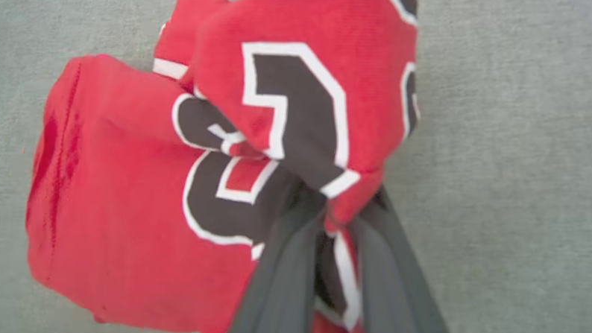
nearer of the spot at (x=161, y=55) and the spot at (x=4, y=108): The spot at (x=161, y=55).
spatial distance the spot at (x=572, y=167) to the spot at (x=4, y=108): 346 millimetres.
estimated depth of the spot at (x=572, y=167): 164 millimetres.
